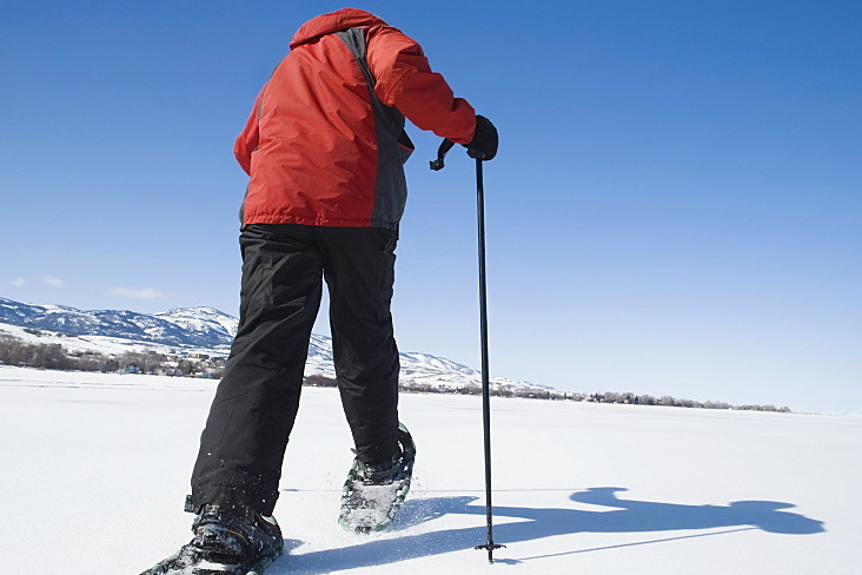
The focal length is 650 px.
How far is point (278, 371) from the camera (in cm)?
171.3
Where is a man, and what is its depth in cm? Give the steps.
Location: (305, 244)
Edges: (258, 564), (376, 18)
Size in the image = sqrt((376 - 258)^2 + (564 - 18)^2) = 559 px
Physical size: about 158.8 cm
Distance from the camera = focal length * physical size / size in the image = 650 * 158.8 / 559 = 184.7 cm
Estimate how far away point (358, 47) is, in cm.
189.2
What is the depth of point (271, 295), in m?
1.774
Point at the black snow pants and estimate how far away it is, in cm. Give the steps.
Location: (285, 348)
Edges: (236, 503), (353, 230)
Size in the image = sqrt((353 - 236)^2 + (503 - 230)^2) = 297 px
Physical size: about 82.1 cm
Distance from the camera = focal length * physical size / size in the image = 650 * 82.1 / 297 = 179.7 cm
